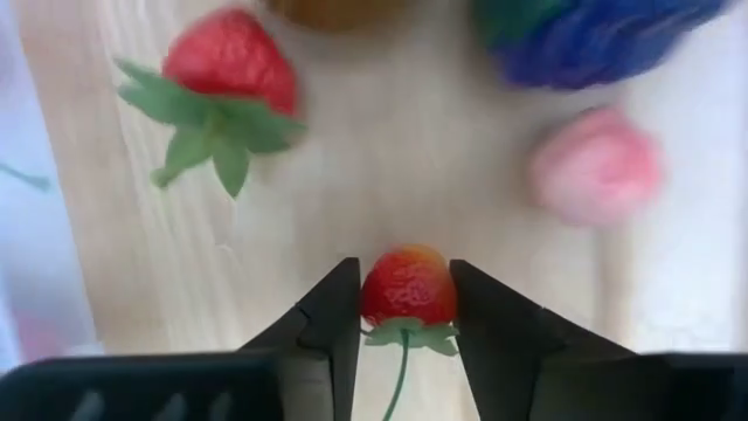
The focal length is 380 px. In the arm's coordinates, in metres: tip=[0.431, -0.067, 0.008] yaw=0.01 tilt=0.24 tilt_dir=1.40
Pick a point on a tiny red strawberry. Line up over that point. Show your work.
Tiny red strawberry: at (407, 284)
Where the gripper would land: (412, 279)
Offset right in the image ≈ -0.003 m
Offset up in the image ≈ 0.004 m
Image right, in the arm's axes = (cos(yaw), sin(yaw)) = (cos(0.01), sin(0.01)) = (1.000, 0.010)
Image up, in the arm's axes = (-sin(yaw), cos(yaw)) = (-0.010, 1.000)
Move = offset right · image right + offset up · image up = -0.003 · (1.000, 0.010) + 0.004 · (-0.010, 1.000) = (-0.003, 0.004) m
New position = tip + move = (0.431, -0.067) + (-0.003, 0.004) = (0.428, -0.063) m
Distance to move = √((-0.003)² + 0.004²) = 0.005 m
Already lined up (within 0.02 m)? 0.005 < 0.02, so yes
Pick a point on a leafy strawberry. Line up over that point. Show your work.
Leafy strawberry: at (228, 64)
Where the gripper would land: (412, 279)
Offset right in the image ≈ -0.042 m
Offset up in the image ≈ 0.054 m
Image right, in the arm's axes = (cos(yaw), sin(yaw)) = (cos(0.01), sin(0.01)) = (1.000, 0.010)
Image up, in the arm's axes = (-sin(yaw), cos(yaw)) = (-0.010, 1.000)
Move = offset right · image right + offset up · image up = -0.042 · (1.000, 0.010) + 0.054 · (-0.010, 1.000) = (-0.043, 0.054) m
New position = tip + move = (0.431, -0.067) + (-0.043, 0.054) = (0.388, -0.013) m
Distance to move = √((-0.043)² + 0.054²) = 0.069 m
Already lined up (within 0.02 m)? 0.069 ≥ 0.02, so no
